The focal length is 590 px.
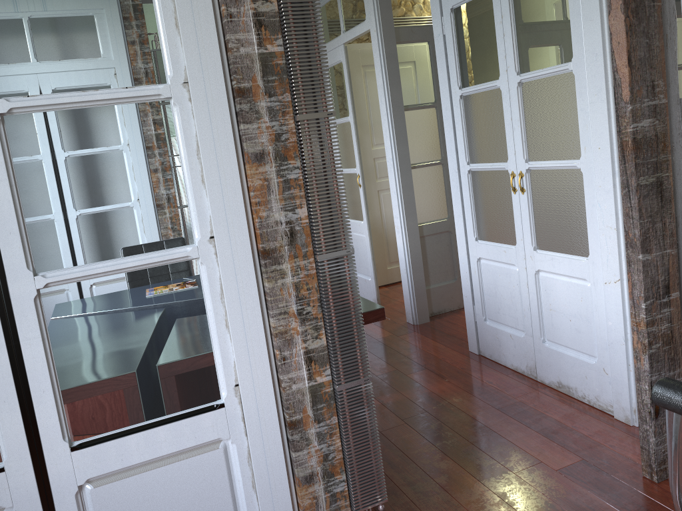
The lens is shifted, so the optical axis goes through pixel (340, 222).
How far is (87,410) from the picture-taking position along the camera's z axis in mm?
1531

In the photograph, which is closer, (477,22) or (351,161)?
(477,22)

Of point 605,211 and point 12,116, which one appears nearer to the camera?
point 12,116

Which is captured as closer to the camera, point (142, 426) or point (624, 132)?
point (142, 426)

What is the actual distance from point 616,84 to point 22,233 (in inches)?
74.9

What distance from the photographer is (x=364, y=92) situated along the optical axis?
5451 mm

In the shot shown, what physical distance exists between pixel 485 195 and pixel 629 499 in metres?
1.68

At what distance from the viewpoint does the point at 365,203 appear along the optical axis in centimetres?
488

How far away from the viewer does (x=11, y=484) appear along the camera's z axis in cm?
146

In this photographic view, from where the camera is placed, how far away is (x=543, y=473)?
2.35m

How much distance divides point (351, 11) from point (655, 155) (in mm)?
2969

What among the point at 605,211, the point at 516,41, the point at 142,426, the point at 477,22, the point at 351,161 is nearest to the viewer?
the point at 142,426

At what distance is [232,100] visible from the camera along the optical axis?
1.61m

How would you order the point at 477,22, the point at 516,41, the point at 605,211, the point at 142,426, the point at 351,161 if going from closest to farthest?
the point at 142,426
the point at 605,211
the point at 516,41
the point at 477,22
the point at 351,161

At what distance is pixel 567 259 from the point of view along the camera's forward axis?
9.19 ft

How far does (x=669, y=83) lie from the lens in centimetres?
212

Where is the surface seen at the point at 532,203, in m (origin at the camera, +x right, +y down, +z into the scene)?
(0.97, -0.10, 2.98)

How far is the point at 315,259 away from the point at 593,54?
156 centimetres

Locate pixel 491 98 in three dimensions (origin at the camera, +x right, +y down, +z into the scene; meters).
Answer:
(0.80, -0.66, 3.14)

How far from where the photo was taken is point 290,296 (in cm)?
168

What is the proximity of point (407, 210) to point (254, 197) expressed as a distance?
276 centimetres

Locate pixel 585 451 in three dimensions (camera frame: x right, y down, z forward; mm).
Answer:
(1019, 956, 2461)

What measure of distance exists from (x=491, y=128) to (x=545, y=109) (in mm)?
425
